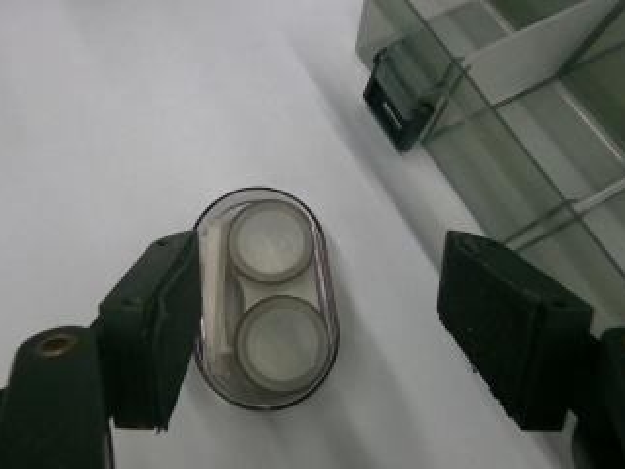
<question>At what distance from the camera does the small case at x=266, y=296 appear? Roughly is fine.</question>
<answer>12 centimetres</answer>
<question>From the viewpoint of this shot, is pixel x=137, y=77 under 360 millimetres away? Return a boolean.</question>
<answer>true</answer>
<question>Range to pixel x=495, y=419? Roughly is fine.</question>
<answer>13 centimetres</answer>
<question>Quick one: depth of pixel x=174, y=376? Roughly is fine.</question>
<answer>7 centimetres</answer>
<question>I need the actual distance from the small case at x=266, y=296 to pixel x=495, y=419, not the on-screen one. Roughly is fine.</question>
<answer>8 centimetres</answer>
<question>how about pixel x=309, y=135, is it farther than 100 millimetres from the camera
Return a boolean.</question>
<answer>true</answer>
